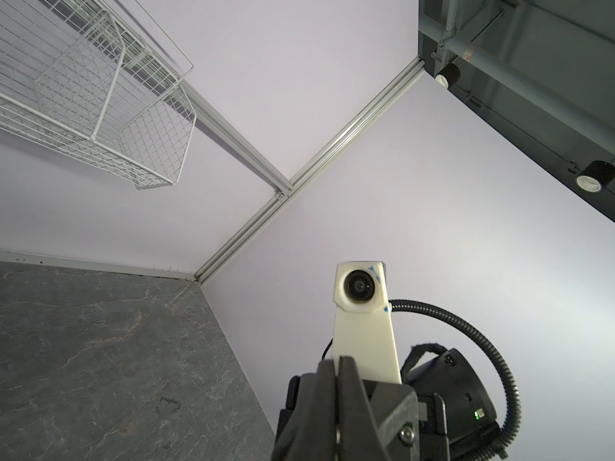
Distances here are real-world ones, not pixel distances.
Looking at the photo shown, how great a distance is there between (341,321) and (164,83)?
43.6cm

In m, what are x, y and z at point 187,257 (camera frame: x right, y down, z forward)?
(-0.345, 0.075, 0.798)

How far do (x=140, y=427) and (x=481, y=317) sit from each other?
0.708 meters

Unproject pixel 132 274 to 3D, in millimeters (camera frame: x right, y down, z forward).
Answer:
(-404, 95, 647)

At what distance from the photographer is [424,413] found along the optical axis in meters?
0.157

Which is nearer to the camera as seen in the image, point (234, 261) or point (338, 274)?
point (338, 274)

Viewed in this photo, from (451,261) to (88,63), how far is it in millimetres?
770

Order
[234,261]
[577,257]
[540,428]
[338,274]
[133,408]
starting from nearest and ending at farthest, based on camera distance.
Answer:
[338,274]
[133,408]
[540,428]
[577,257]
[234,261]

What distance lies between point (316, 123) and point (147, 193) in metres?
0.435

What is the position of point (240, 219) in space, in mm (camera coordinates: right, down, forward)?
(-200, -32, 821)

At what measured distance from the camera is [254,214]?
84.8 centimetres

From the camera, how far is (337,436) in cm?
7.0

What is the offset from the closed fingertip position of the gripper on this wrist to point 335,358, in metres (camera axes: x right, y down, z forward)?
(0.009, 0.021, 0.060)

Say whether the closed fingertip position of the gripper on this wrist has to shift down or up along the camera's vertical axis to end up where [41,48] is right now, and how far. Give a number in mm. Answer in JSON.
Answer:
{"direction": "up", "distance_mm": 254}

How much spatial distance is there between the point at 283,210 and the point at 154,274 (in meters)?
0.379

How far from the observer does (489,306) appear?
594 mm

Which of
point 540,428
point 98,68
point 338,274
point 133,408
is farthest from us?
point 540,428

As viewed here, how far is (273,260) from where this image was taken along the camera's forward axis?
0.807 meters

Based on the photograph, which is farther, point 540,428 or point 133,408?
point 540,428

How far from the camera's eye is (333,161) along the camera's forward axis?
81.8 centimetres

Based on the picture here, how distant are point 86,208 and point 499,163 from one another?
3.109 ft

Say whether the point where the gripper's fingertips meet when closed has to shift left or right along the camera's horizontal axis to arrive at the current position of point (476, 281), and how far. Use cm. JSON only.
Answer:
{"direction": "right", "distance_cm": 41.7}

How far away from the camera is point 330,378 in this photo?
0.080 meters

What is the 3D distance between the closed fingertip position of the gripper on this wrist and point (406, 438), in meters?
0.072

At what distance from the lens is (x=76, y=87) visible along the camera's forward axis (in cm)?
38.2

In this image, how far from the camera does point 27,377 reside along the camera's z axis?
38.5cm

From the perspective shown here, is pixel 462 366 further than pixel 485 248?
No
